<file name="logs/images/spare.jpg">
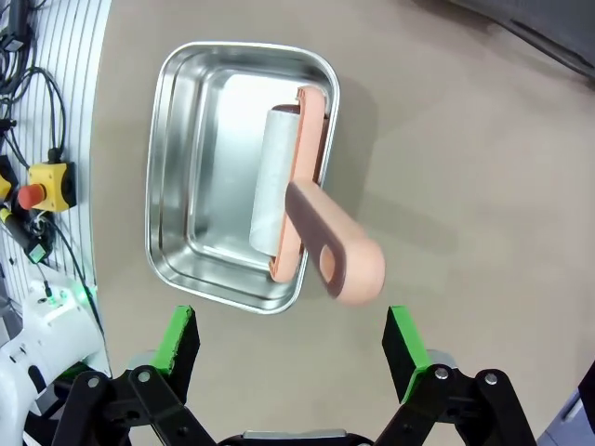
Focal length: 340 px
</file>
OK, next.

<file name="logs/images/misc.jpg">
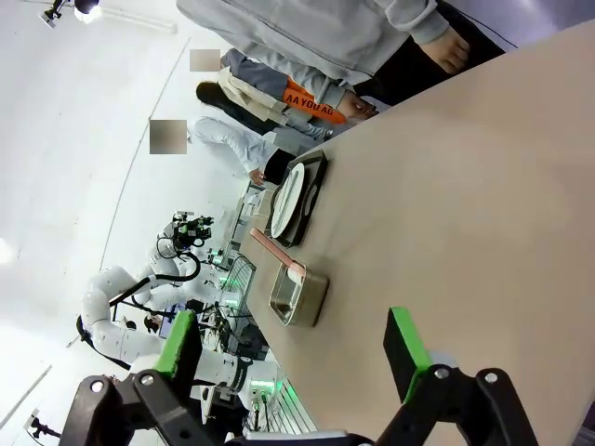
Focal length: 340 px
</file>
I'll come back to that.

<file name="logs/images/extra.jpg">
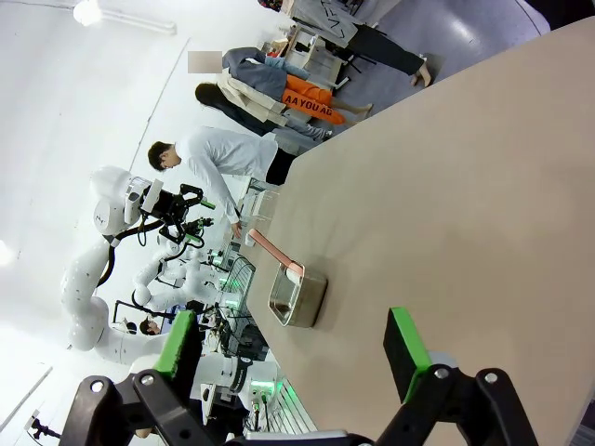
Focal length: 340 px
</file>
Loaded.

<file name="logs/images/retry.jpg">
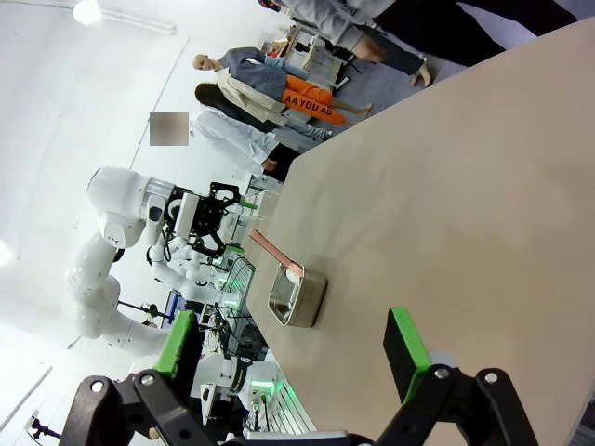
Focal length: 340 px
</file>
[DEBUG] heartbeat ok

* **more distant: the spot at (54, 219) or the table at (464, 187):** The spot at (54, 219).
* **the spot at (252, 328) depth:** 2.230m.
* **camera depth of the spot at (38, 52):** 3.104m.
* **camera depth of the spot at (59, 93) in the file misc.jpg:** 3.343m.
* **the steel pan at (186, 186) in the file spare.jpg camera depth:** 0.276m.
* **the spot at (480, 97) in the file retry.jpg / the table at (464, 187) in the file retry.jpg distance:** 0.132m.
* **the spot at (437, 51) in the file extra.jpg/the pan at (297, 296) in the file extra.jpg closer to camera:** The pan at (297, 296) in the file extra.jpg.
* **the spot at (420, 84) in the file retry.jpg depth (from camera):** 2.262m.
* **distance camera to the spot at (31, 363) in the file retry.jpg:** 2.843m.
